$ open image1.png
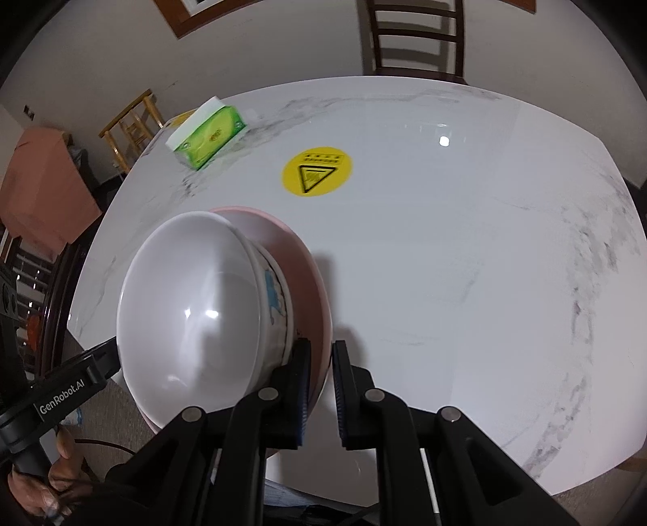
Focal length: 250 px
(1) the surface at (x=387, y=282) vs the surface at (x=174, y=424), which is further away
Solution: The surface at (x=387, y=282) sits farther back.
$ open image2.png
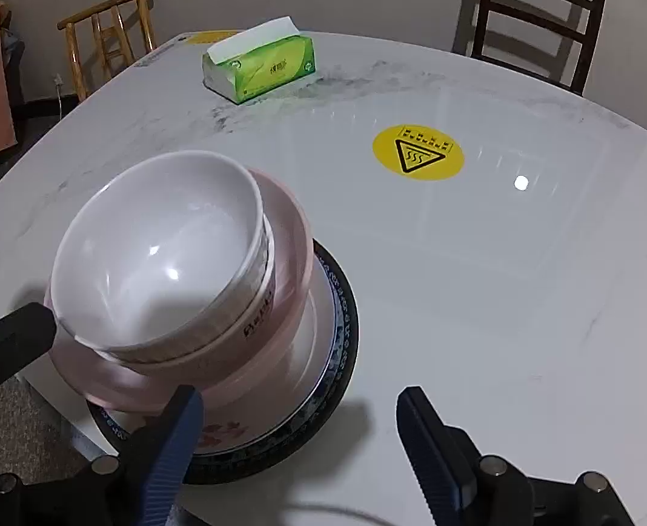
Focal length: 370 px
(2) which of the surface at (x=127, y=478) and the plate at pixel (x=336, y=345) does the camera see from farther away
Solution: The plate at pixel (x=336, y=345) lies farther out.
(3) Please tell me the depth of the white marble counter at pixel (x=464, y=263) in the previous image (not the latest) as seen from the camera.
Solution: I'd estimate 0.228 metres.
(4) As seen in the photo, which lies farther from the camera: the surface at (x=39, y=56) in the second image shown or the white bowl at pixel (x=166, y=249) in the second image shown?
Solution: The surface at (x=39, y=56) in the second image shown is deeper.
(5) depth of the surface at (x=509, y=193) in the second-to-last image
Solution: That's 0.240 metres.
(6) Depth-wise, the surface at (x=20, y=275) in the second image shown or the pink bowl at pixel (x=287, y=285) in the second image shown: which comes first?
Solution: Closer: the pink bowl at pixel (x=287, y=285) in the second image shown
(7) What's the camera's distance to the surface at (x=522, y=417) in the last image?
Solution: Close to 0.213 metres.
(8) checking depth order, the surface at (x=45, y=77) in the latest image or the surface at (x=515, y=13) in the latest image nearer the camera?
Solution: The surface at (x=515, y=13) in the latest image, by the look of it.
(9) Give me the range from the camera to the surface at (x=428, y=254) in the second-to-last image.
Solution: About 0.241 metres.
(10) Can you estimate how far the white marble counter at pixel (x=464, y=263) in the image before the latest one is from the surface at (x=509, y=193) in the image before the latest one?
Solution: Around 0.137 metres.
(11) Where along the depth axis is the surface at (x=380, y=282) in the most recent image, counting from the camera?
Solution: The surface at (x=380, y=282) in the most recent image sits about 0.281 metres away.
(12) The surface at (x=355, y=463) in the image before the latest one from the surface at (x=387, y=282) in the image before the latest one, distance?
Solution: Roughly 0.182 metres.
